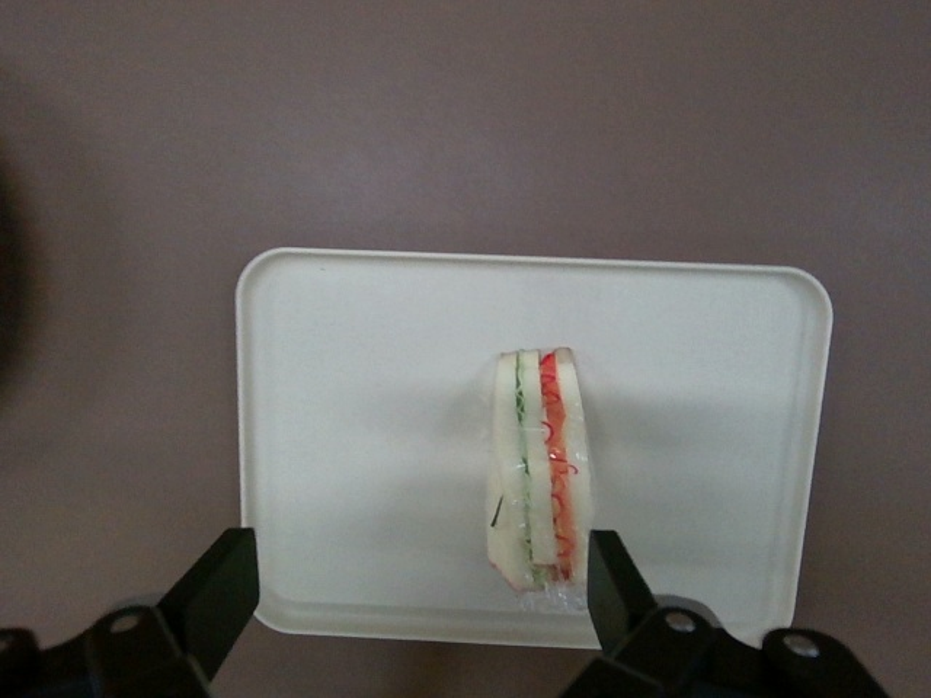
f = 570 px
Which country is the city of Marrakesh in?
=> Morocco
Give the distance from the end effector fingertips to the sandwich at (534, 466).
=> I estimate 157 millimetres.
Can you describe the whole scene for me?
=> A wrapped sandwich with green and red fillings lies on a pale rectangular tray with rounded corners. The tray rests on a plain brownish surface. Two black gripper fingers reach in from the bottom of the view.
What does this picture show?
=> It shows a sandwich in clear wrapping on an off-white tray, with a black gripper at the bottom edge.
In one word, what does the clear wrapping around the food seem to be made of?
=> Plastic
